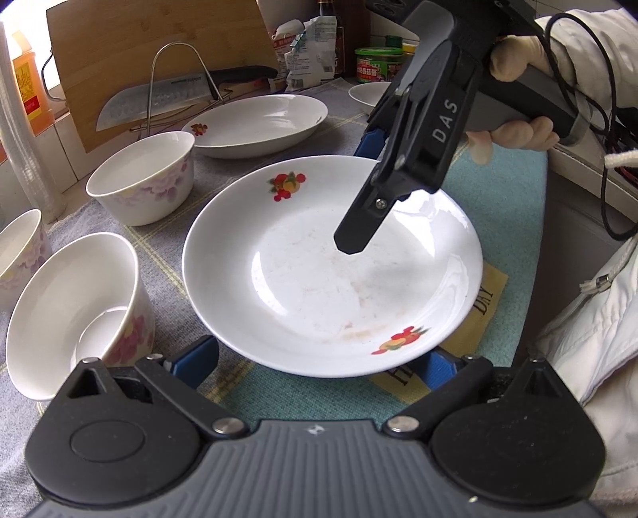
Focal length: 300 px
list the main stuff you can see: plates, bowls, knife, cutting board, metal rack, green-and-red can, black grippers, a person's hand
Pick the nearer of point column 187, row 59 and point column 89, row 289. point column 89, row 289
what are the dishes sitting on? cloth or mats on a kitchen counter
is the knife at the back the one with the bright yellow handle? no, its handle is black
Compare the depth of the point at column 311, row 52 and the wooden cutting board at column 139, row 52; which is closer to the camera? the wooden cutting board
